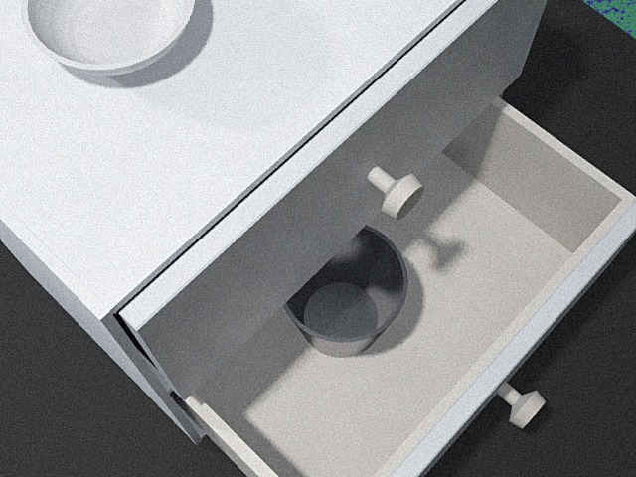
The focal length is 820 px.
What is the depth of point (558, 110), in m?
0.725
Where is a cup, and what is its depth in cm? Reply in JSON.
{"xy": [352, 296], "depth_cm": 64.1}
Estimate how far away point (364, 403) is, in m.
0.609
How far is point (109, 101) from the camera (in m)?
0.394
